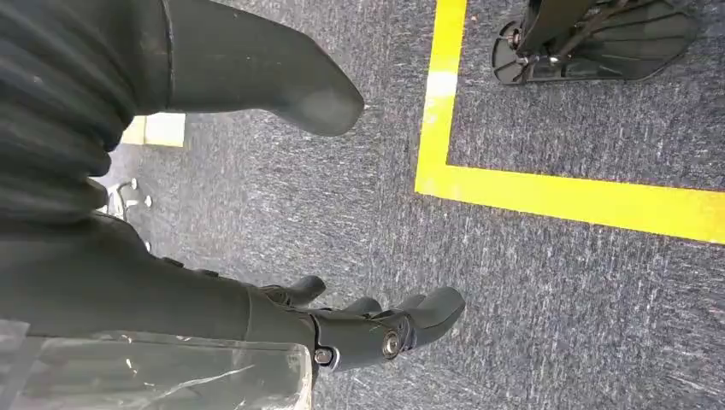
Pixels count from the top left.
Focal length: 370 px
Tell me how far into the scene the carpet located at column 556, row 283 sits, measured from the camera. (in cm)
54.5 centimetres
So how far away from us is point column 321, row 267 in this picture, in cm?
88.4 centimetres
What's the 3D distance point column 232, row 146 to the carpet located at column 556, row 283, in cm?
94.8 centimetres
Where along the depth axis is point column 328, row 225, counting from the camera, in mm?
864 millimetres
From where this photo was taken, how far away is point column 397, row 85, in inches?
28.6 inches
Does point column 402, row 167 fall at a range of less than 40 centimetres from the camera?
no
